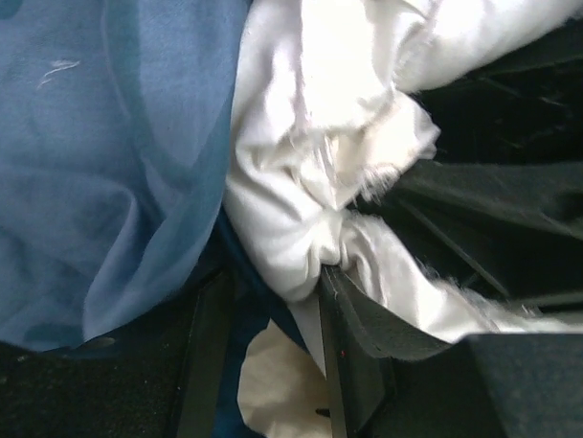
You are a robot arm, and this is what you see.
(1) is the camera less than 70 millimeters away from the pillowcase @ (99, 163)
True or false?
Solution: false
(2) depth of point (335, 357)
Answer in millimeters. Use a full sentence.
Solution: From the viewpoint of this photo, point (335, 357) is 90 millimeters away.
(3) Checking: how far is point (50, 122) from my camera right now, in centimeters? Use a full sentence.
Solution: Measured from the camera, point (50, 122) is 10.9 centimeters away.
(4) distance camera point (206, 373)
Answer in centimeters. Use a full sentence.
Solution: Looking through the camera, point (206, 373) is about 9.5 centimeters away.
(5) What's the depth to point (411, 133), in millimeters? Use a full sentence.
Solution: Point (411, 133) is at a depth of 99 millimeters.
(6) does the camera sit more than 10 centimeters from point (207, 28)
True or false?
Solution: false
